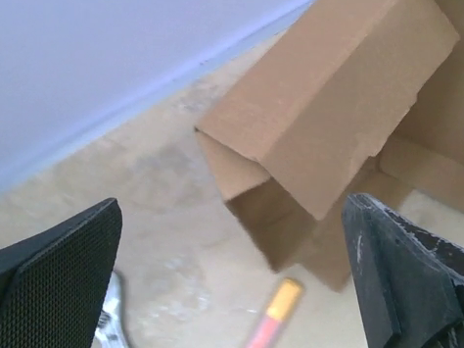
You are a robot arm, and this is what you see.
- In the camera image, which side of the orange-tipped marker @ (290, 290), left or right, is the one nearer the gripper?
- left
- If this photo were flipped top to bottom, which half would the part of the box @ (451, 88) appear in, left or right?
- right
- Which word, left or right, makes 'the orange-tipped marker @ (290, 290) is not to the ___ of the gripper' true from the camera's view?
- left
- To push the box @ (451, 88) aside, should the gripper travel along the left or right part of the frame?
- right
